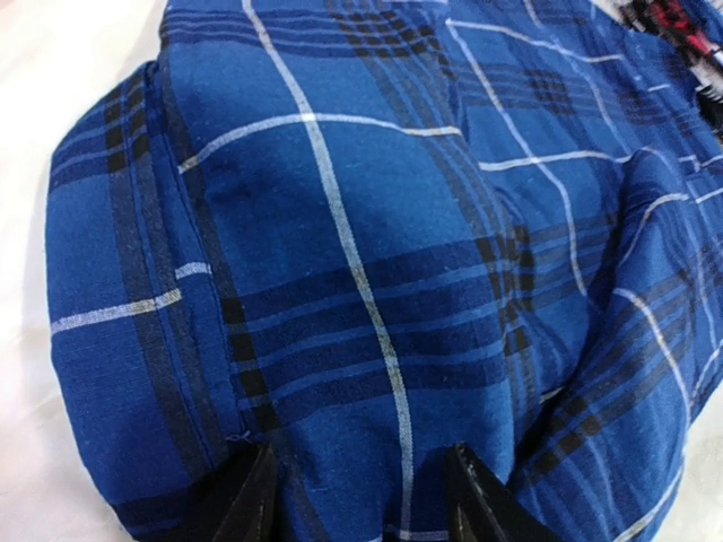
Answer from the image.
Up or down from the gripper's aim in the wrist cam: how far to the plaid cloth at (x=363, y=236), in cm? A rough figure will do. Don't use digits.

Up six centimetres.

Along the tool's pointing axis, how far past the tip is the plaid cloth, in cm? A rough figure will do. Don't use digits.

Two centimetres.

